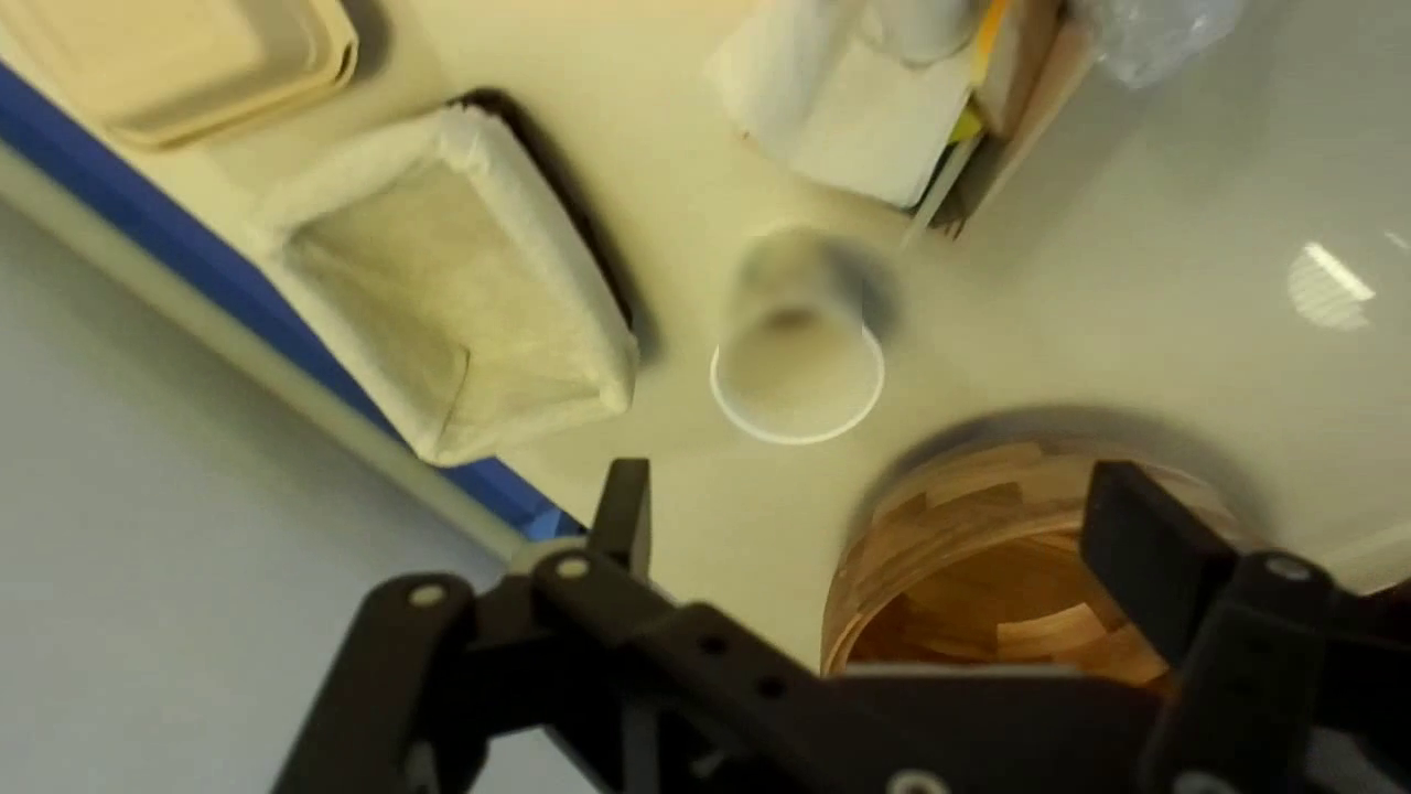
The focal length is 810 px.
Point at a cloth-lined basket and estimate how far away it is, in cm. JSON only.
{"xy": [463, 298], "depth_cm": 50.7}
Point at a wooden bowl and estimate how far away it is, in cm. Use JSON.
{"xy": [937, 529], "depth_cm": 45.8}
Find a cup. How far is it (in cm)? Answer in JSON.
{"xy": [797, 376], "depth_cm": 54.2}
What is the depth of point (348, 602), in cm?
52.5
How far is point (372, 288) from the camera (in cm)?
47.3
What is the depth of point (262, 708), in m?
0.453
